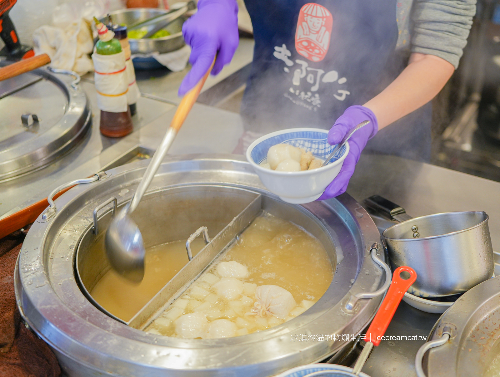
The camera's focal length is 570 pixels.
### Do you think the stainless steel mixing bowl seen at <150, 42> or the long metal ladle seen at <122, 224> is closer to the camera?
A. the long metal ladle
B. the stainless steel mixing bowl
A

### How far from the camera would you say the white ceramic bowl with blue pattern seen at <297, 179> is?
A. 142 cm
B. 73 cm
B

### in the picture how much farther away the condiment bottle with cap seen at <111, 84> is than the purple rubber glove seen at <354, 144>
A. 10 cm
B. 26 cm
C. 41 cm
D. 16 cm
D

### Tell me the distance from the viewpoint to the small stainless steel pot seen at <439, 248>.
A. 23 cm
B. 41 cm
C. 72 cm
C

